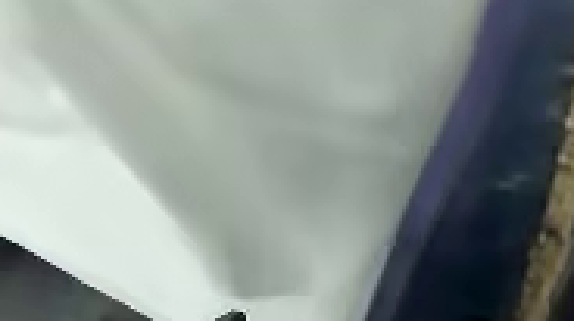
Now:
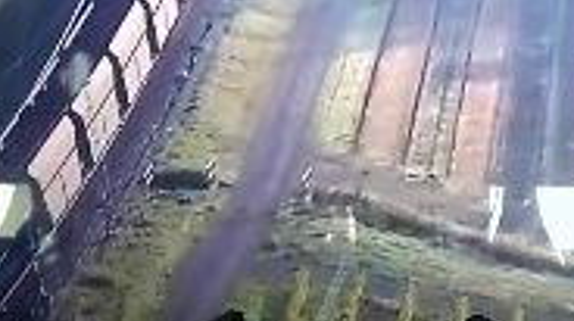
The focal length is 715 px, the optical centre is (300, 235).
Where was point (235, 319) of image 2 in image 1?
on the gripper
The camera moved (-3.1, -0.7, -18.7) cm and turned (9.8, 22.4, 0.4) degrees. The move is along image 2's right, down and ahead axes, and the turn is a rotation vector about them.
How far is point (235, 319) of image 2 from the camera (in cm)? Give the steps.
Same point in image 1: it moves with the camera, so can't triangulate
Estimated depth ≈ 15.9 cm
